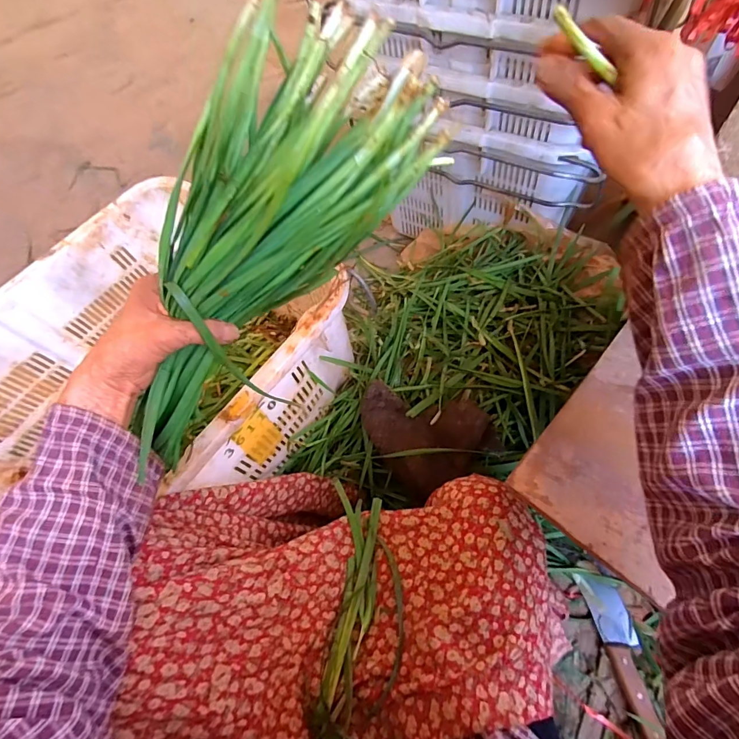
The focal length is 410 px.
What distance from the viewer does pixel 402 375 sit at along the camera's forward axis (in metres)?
0.713

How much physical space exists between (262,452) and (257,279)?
358 millimetres

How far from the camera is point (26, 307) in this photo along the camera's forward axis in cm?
67.8

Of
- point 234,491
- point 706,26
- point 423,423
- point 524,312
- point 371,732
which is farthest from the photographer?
point 524,312

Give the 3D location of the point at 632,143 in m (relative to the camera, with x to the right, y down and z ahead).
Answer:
(0.144, -0.123, 0.215)

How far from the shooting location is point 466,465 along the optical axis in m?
0.649

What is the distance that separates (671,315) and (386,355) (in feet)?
1.672

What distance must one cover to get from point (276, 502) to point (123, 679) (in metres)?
0.254

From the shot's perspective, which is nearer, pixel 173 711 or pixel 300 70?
pixel 300 70

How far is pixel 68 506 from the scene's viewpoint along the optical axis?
0.979 feet

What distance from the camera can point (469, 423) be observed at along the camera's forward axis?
640 millimetres

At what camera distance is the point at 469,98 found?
0.631 metres

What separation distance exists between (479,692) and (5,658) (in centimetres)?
35.0

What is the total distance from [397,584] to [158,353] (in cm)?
33.6

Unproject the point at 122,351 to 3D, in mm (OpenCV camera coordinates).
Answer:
(-189, -14, 321)

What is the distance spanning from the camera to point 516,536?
43.4cm

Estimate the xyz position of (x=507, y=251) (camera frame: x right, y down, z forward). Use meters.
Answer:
(0.291, -0.248, 0.840)

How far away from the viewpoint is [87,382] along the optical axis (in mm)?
316

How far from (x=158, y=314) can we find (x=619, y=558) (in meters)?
0.434

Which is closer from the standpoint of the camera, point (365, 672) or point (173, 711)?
point (173, 711)

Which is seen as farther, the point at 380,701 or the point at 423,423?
the point at 423,423

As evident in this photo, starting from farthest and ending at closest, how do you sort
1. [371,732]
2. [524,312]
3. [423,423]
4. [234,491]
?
1. [524,312]
2. [423,423]
3. [234,491]
4. [371,732]

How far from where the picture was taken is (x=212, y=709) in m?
0.344
